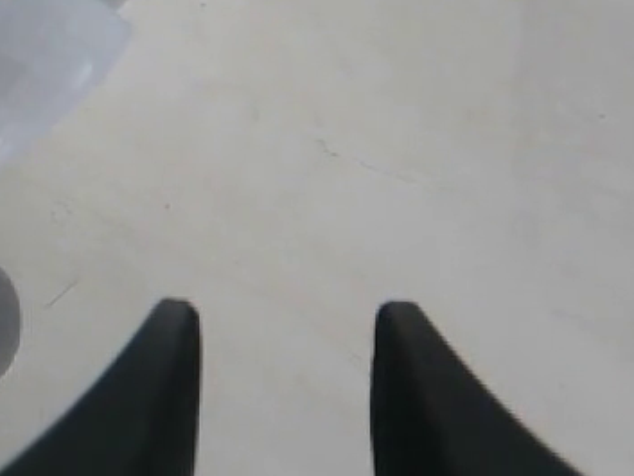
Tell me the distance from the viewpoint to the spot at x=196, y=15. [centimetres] 35.7
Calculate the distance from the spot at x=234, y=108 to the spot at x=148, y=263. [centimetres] 7.5
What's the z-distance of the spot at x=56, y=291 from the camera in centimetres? 31.0
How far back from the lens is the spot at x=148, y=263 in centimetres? 33.0
